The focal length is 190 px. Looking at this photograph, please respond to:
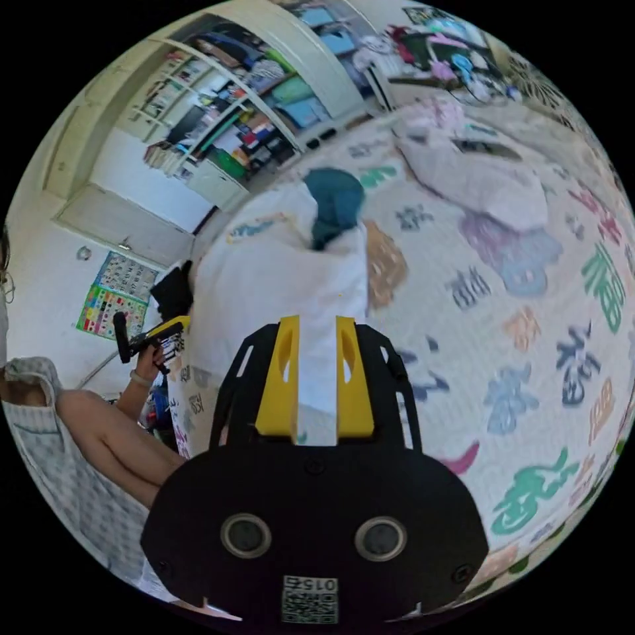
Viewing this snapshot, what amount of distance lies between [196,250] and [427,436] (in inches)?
125.94

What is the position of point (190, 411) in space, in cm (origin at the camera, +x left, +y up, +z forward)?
(44.4, -30.4, 52.0)

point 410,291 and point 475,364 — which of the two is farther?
point 410,291

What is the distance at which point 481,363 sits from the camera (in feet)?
0.602

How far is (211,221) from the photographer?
2.393 meters

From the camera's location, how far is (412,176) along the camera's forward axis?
12.02 inches

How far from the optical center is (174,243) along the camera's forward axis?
226.0 centimetres

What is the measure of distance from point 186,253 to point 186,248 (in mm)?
102

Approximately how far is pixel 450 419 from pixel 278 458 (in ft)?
0.801

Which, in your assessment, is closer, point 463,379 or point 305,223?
point 463,379

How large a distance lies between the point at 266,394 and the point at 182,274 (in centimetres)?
92.0

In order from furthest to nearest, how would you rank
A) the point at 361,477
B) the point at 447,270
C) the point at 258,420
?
the point at 447,270, the point at 258,420, the point at 361,477

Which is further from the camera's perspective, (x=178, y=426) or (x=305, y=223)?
(x=178, y=426)

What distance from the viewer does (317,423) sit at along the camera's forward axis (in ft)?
0.897

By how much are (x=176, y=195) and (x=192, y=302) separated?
265.3cm

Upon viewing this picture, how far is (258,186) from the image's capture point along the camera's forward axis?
72.73 inches

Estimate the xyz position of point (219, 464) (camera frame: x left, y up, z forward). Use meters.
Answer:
(0.030, -0.043, 0.042)

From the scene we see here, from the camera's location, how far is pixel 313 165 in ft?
1.664

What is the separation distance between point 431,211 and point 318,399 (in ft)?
1.260

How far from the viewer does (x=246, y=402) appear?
0.067 m

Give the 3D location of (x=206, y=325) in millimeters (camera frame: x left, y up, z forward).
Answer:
(348, -5, 519)

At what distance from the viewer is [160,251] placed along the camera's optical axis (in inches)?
78.18

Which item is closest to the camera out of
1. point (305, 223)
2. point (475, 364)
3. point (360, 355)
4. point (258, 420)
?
point (258, 420)
